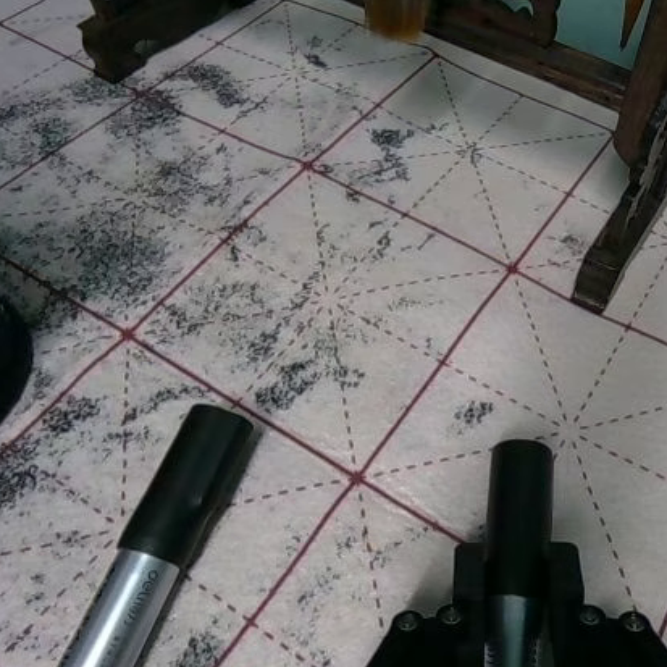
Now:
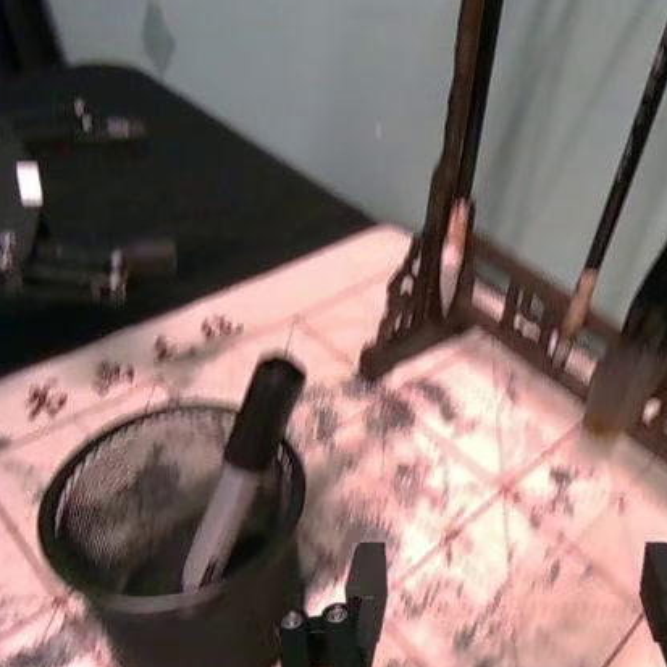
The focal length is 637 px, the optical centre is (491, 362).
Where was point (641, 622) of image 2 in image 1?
[508, 278]
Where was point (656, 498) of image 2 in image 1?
[522, 139]
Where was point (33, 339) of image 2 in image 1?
out of view
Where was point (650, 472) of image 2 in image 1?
[511, 112]
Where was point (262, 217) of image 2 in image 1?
out of view
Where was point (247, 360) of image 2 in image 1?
out of view
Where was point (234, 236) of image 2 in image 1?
out of view
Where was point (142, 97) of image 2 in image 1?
out of view
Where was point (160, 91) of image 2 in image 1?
out of view
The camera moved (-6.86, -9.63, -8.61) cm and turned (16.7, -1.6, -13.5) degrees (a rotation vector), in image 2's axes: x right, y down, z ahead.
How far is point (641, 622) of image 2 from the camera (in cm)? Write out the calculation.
Same point in image 1: (508, 278)
Lens distortion: small
Without the rotation = (508, 278) rotated by (-16.7, 1.6, 13.5) degrees = (523, 472)
Parallax in y = 472 - 622 = -150 px
Pixels from centre = 472 - 362 = 110 px
Depth = (focal length * move down - pixels from centre * move ahead) / parallax = (637 * (-9.63) - 110 * (-8.61)) / (-150) = (-6134.31 - (-947.1)) / (-150) = -5187.21 / (-150) = 34.6 cm
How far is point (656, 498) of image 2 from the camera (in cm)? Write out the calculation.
Same point in image 1: (522, 139)
Lens distortion: small
Without the rotation = (522, 139) rotated by (-16.7, 1.6, 13.5) degrees = (565, 346)
Parallax in y = 346 - 498 = -152 px
Pixels from centre = 346 - 362 = -16 px
Depth = (focal length * move down - pixels from centre * move ahead) / parallax = (637 * (-9.63) - (-16) * (-8.61)) / (-152) = (-6134.31 - 137.76) / (-152) = -6272.07 / (-152) = 41.3 cm
